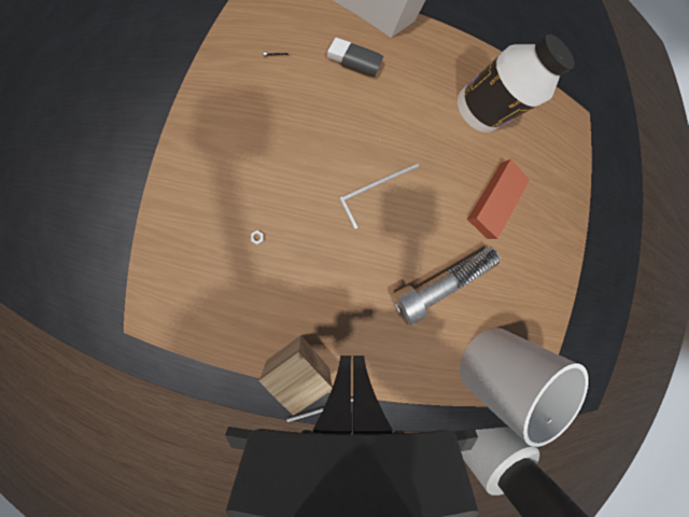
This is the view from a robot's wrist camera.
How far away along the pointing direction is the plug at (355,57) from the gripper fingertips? around 13.4 cm
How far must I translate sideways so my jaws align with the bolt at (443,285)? 7.5 cm right
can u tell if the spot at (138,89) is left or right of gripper left
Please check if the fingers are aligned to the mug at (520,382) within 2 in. no
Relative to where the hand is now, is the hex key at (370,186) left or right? right
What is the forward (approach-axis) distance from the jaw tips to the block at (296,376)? around 3.1 cm
